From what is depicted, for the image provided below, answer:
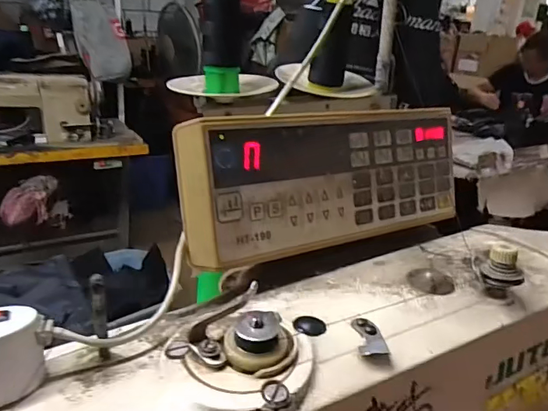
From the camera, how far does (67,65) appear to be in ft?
5.577

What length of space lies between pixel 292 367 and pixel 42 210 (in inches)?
56.42

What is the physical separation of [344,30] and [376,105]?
11.0 cm

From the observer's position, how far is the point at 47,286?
747 mm

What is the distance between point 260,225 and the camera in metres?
0.272

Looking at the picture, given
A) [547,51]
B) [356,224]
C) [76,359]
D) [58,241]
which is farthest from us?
[547,51]

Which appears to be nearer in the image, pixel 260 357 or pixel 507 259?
pixel 260 357

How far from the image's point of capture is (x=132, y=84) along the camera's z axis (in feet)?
8.632

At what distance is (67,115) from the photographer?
57.36 inches

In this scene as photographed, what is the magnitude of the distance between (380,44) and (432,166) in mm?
301

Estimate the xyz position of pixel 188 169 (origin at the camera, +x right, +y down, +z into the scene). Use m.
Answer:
(-0.048, -0.020, 0.253)

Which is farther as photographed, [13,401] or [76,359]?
[76,359]

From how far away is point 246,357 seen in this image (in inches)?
7.78

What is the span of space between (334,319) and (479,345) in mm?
81

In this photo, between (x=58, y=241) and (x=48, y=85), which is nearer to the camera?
(x=48, y=85)

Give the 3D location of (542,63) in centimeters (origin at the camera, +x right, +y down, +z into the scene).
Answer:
(136.1, -71.7, 229.5)

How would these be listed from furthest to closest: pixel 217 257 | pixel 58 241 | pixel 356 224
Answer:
pixel 58 241 > pixel 356 224 > pixel 217 257

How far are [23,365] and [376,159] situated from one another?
0.239m

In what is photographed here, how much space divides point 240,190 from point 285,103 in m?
0.305

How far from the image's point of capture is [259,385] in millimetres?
191

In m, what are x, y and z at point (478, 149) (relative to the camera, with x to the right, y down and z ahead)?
(0.683, -0.188, 1.513)

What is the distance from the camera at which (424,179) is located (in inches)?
13.53

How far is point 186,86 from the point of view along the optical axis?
50.9 centimetres
